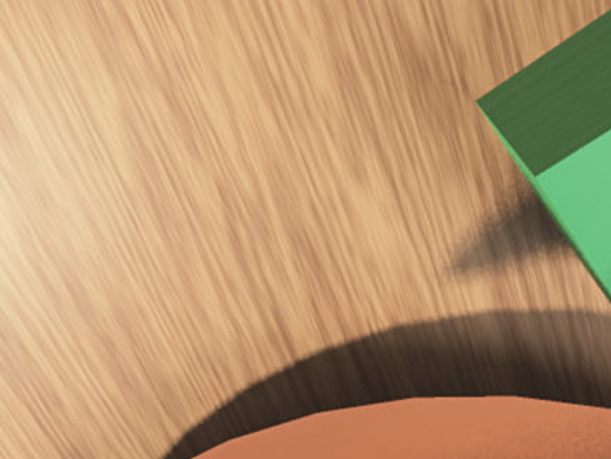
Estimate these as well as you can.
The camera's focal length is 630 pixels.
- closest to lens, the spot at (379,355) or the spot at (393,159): The spot at (393,159)
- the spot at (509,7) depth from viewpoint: 0.132 m
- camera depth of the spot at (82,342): 0.176 m
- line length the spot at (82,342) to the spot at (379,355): 0.080 m
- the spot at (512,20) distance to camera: 0.133 m
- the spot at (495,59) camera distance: 0.137 m
